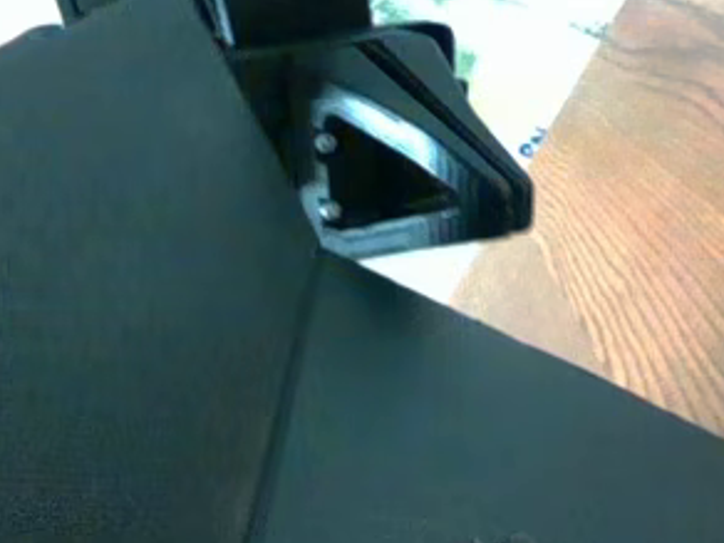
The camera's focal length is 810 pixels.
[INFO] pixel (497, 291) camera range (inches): 35.4
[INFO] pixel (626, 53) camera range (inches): 32.9
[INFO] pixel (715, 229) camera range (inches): 20.6
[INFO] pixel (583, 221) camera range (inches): 29.5
